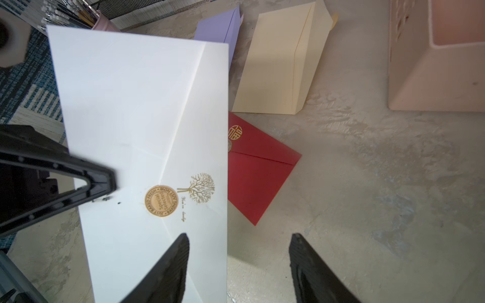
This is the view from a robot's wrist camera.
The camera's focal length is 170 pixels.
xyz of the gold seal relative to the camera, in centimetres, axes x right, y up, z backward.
(-6.7, -4.1, -14.7)
